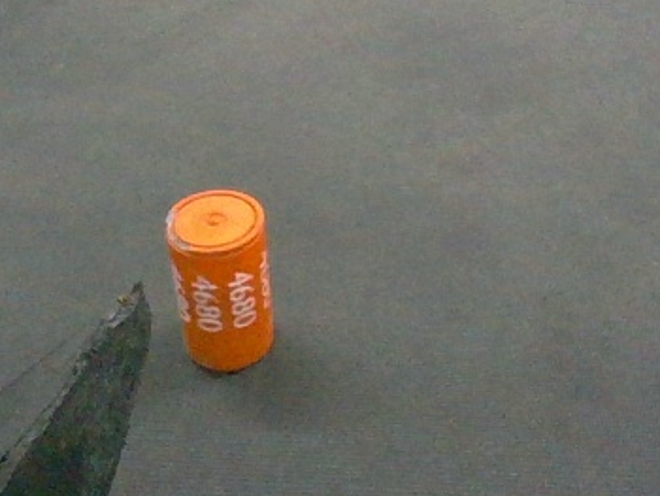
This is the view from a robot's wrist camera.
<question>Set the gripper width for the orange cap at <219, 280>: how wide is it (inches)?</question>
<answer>1.8 inches</answer>
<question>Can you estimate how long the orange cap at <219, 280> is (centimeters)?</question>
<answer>9.0 centimeters</answer>
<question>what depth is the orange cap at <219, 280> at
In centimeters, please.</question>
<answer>34.2 centimeters</answer>
